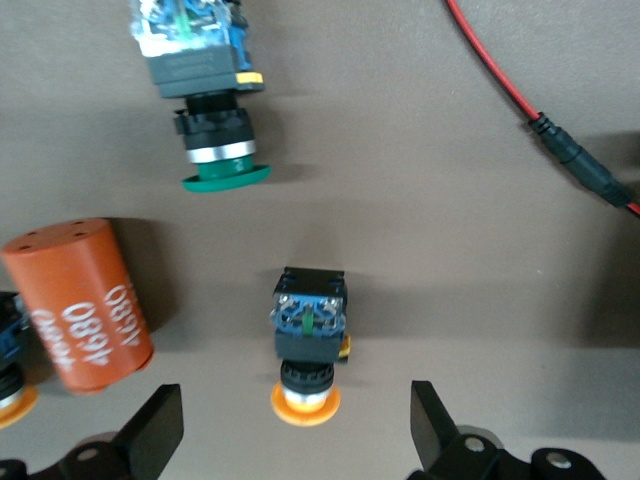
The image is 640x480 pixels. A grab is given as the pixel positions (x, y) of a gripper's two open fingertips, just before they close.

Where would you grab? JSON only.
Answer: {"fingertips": [[263, 331], [358, 338]]}

